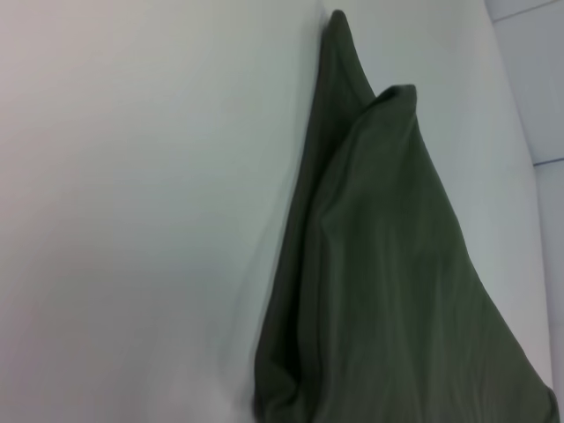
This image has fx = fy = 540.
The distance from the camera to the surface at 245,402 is 18.1 cm.
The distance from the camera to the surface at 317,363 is 19.2 cm.
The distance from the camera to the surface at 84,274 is 13.3 cm.
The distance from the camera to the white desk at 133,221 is 15.0 cm.
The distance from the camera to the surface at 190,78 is 18.4 cm.
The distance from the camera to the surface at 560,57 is 99.7 cm.
